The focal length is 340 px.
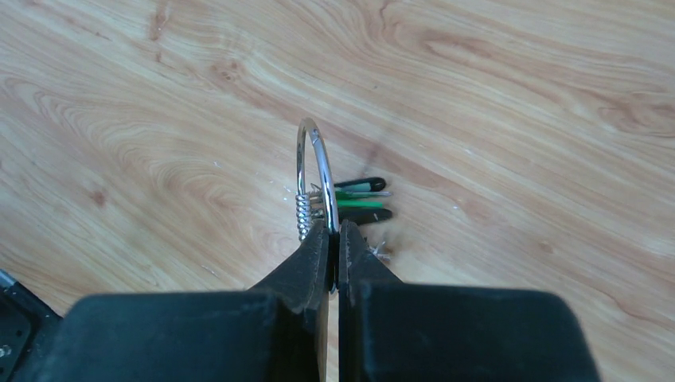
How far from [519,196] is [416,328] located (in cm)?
23.4

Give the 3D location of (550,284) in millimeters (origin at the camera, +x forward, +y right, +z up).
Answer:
(226, 144, -64)

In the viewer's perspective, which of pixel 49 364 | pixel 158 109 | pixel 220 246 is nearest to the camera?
pixel 49 364

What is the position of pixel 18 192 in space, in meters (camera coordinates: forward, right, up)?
(0.338, -0.316, -0.003)

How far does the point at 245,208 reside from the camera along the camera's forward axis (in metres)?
0.280

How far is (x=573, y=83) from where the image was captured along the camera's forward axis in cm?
22.9

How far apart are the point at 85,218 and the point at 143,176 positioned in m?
0.075

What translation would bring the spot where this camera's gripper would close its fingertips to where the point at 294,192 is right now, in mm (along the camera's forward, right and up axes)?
(122, -26, 15)

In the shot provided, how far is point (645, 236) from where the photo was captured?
0.215 m

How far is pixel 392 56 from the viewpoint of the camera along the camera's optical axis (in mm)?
258

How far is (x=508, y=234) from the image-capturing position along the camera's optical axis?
0.233 metres

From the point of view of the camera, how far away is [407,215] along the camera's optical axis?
0.819ft

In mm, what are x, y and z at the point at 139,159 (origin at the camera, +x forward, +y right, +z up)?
(307, -176, 27)

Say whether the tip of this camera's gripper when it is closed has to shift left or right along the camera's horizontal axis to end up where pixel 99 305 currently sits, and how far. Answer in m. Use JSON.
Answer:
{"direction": "left", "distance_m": 0.017}

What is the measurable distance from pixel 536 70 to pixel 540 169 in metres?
0.069

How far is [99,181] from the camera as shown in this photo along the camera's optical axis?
31.6cm

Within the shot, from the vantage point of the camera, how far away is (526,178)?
0.763 feet

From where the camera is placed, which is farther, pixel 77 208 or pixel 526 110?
pixel 77 208

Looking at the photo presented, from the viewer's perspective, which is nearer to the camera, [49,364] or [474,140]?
[49,364]

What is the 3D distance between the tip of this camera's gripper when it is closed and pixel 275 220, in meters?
0.131

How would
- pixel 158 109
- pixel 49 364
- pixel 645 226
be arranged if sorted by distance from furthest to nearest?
pixel 158 109, pixel 645 226, pixel 49 364

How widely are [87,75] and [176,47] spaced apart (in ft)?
0.328

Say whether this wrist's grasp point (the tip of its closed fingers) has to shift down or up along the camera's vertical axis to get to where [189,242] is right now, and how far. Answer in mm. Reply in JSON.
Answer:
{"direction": "down", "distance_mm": 28}

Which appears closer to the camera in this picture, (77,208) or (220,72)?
(220,72)

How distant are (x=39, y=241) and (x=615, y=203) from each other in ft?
1.588

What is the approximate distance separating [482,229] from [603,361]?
109mm

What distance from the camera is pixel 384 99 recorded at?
25.8 cm
